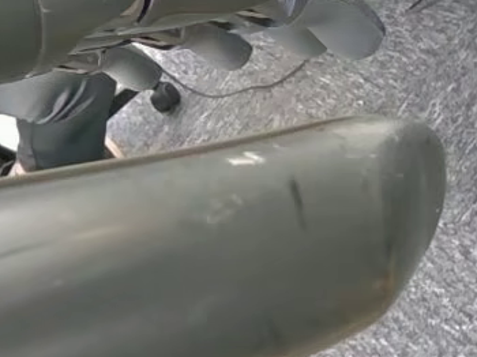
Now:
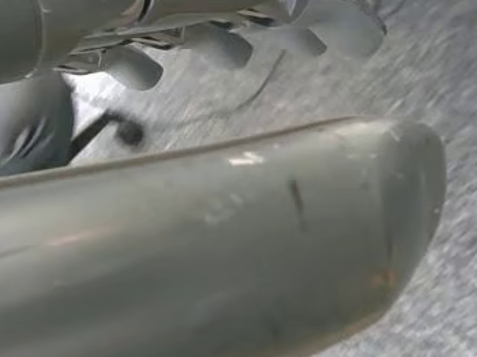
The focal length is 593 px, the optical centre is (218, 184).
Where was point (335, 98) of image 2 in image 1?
[384, 77]
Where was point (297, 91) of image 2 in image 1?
[344, 67]
